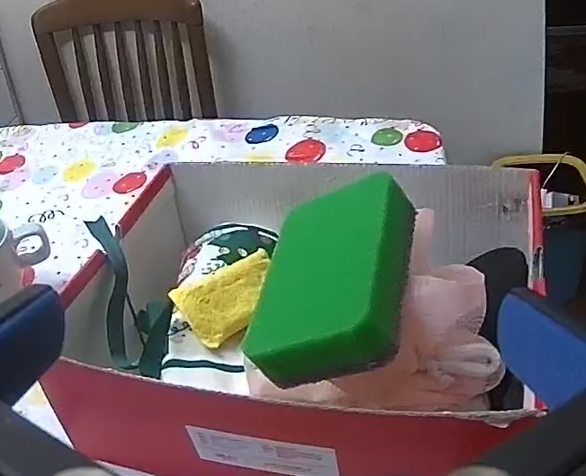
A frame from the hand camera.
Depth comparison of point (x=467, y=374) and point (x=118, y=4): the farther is point (x=118, y=4).
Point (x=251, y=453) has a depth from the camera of 34.1 centimetres.
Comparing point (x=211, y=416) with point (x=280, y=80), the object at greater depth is point (x=280, y=80).
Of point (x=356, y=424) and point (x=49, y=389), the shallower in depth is point (x=356, y=424).
